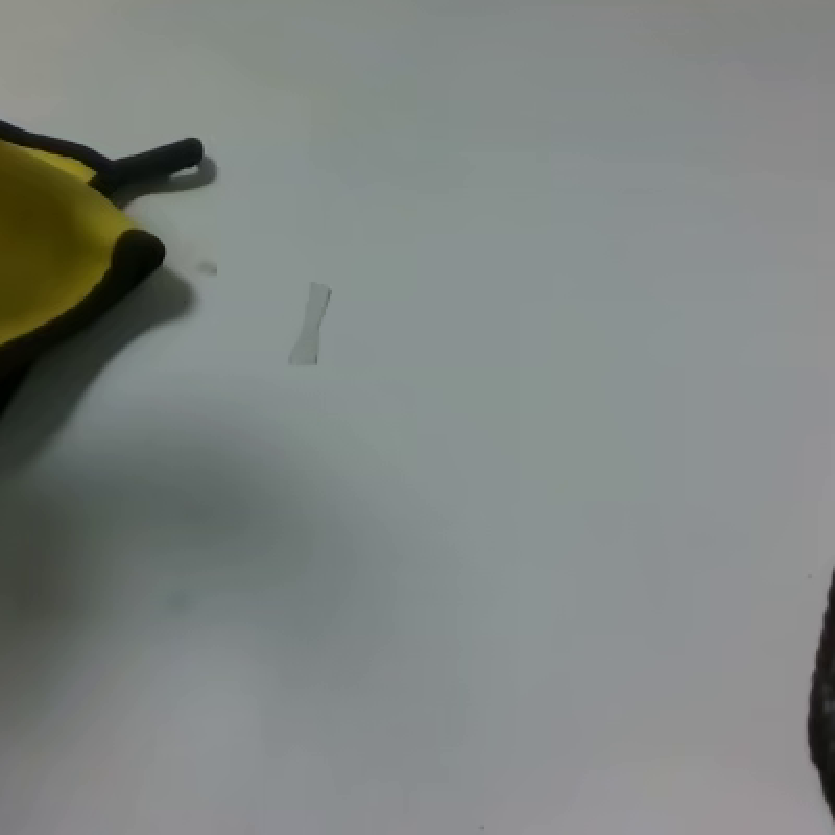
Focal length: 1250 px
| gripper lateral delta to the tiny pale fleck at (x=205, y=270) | Left by 3.3 cm. |
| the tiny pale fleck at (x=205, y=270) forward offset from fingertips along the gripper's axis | 38.0 cm. |
